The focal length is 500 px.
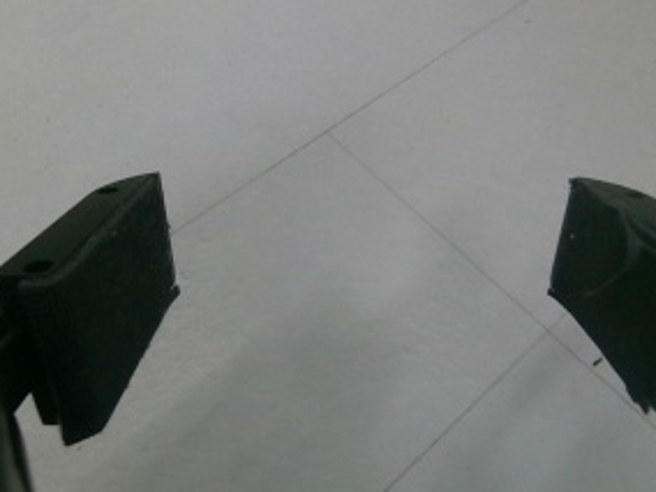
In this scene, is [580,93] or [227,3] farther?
[227,3]

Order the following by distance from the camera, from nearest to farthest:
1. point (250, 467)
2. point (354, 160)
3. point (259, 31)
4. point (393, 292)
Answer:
1. point (250, 467)
2. point (393, 292)
3. point (354, 160)
4. point (259, 31)

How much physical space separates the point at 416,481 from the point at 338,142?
4.11 inches

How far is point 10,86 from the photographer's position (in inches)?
7.26

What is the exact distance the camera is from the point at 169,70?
0.609 feet

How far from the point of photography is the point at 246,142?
16.8cm

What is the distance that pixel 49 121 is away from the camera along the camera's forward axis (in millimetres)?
175

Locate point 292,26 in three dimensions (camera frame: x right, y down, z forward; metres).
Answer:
(-0.014, -0.085, 0.195)

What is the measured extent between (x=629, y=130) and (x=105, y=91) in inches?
7.17

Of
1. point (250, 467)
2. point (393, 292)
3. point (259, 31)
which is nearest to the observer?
point (250, 467)

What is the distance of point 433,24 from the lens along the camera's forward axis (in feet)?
0.64

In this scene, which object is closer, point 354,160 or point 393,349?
point 393,349

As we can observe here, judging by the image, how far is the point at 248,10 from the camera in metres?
0.20

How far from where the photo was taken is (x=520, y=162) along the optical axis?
0.525 feet

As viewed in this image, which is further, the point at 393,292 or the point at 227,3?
the point at 227,3

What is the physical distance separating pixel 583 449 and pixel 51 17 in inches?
9.40

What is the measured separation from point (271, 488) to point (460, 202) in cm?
9.6

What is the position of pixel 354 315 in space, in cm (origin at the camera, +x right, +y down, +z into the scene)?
(0.7, 1.9, 13.8)

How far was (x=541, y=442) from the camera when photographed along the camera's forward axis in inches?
4.74

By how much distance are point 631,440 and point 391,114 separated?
11.8cm

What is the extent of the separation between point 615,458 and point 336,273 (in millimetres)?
83

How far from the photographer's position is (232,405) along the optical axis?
0.13 m

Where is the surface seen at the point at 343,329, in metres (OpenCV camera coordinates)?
(0.004, 0.023, 0.136)
